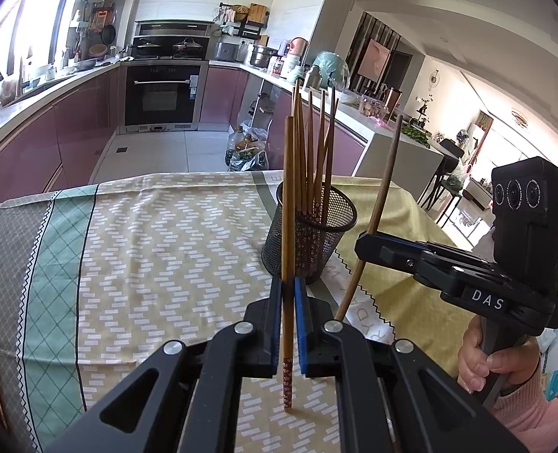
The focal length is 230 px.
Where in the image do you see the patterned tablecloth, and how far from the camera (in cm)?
[153,243], 25.6 cm

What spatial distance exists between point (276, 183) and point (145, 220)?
0.775 ft

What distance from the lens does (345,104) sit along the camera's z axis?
1.022 m

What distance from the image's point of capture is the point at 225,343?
7.1 centimetres

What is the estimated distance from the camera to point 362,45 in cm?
254.9

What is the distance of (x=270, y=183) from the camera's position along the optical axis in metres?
0.410

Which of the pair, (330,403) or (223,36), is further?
(223,36)

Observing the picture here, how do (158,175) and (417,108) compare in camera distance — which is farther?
(417,108)

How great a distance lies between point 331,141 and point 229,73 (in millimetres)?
2260

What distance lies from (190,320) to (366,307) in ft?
0.681

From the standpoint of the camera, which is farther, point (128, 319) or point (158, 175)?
point (158, 175)

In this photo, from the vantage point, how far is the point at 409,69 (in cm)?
325.6

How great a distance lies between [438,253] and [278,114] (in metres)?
1.392

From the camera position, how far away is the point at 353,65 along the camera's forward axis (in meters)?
2.805

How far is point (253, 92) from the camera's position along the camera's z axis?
1.725m

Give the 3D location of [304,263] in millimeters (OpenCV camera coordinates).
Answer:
(28, 41, 249)

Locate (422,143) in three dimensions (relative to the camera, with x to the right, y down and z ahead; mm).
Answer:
(701, -406, 915)

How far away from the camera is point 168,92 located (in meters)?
1.806
